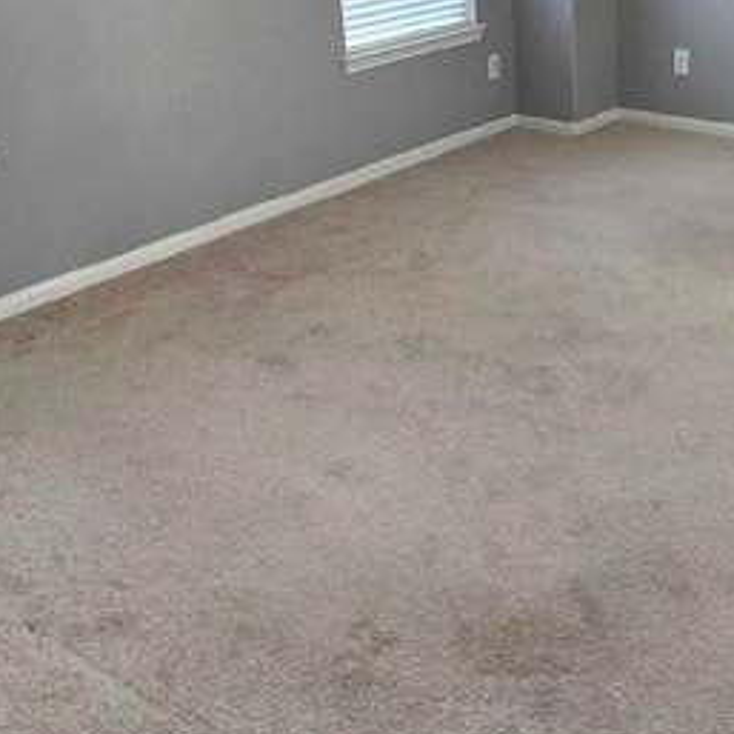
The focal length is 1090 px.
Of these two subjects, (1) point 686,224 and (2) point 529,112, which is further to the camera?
(2) point 529,112

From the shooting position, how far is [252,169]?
421 centimetres

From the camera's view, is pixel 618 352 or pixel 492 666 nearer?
pixel 492 666

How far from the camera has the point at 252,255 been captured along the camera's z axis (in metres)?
3.96

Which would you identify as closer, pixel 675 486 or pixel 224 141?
pixel 675 486

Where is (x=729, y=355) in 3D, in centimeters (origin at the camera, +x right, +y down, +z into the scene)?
(100, -3, 291)

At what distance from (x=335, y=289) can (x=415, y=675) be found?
1.78 metres

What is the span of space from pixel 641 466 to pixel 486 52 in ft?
9.71

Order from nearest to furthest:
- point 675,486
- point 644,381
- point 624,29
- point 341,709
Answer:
point 341,709 → point 675,486 → point 644,381 → point 624,29

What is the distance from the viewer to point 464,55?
482 centimetres

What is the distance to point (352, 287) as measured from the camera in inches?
142

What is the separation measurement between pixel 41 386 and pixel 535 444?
1396 millimetres

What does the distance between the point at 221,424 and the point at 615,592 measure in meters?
1.18

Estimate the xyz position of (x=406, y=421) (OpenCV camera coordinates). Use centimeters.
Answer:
(11, 13, 281)

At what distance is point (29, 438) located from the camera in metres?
2.96

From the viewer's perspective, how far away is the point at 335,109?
14.4 feet

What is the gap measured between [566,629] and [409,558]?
39cm

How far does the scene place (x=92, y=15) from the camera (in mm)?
3567

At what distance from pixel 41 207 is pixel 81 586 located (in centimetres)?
163

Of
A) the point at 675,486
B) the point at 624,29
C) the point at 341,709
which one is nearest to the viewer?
the point at 341,709

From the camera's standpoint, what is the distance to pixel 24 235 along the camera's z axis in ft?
11.9

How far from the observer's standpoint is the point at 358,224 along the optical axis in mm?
4146

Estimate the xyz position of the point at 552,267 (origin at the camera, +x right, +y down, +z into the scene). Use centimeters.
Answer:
(63, -34, 361)
